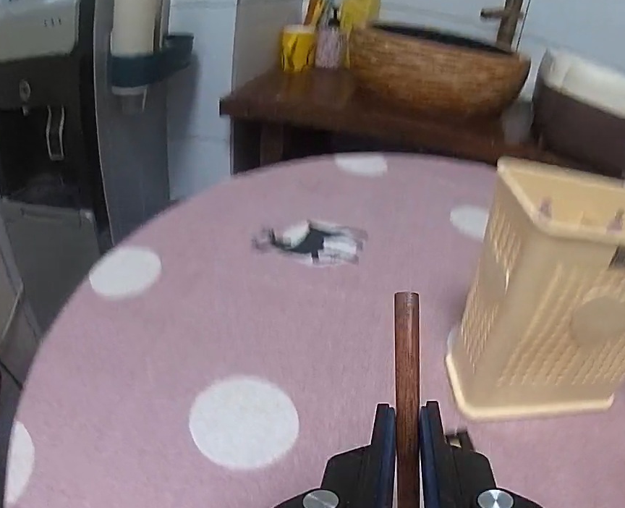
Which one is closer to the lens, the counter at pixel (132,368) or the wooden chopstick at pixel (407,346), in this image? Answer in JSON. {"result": "wooden chopstick"}
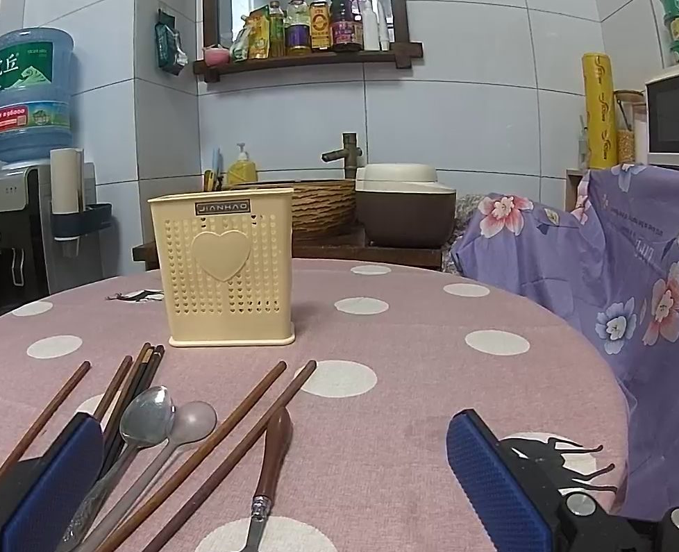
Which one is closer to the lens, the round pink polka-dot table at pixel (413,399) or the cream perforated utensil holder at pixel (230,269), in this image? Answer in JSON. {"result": "round pink polka-dot table"}
